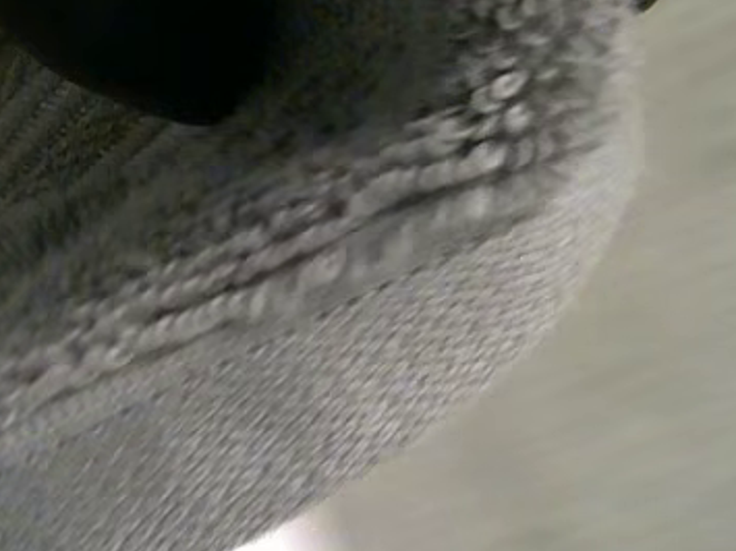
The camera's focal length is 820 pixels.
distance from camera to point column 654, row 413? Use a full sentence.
The estimated depth of point column 654, row 413 from the camera is 22.7 in.

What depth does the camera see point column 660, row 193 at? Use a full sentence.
The camera sees point column 660, row 193 at a depth of 22.8 in.

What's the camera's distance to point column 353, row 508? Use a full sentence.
The image puts point column 353, row 508 at a depth of 24.8 in.

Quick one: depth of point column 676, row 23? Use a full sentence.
Seen from the camera, point column 676, row 23 lies at a depth of 22.8 in.

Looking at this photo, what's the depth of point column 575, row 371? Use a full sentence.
The camera sees point column 575, row 371 at a depth of 23.3 in.

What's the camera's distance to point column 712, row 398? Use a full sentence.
The depth of point column 712, row 398 is 22.3 in.

